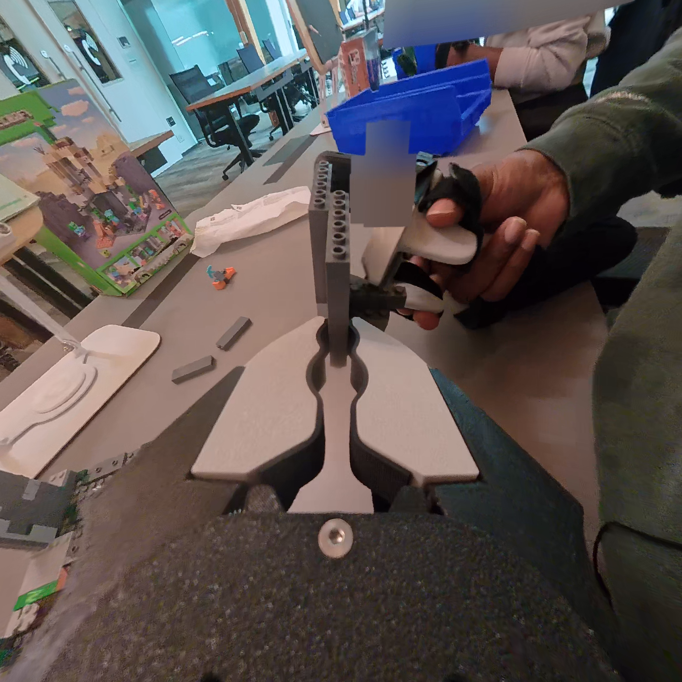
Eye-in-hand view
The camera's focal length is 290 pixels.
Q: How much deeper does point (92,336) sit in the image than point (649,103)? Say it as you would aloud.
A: twenty-six centimetres
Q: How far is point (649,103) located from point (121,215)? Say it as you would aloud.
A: sixty-six centimetres
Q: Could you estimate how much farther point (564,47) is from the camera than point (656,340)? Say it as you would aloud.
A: fifty-two centimetres
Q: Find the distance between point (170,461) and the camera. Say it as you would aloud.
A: six centimetres
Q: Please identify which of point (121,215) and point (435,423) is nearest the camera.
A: point (435,423)
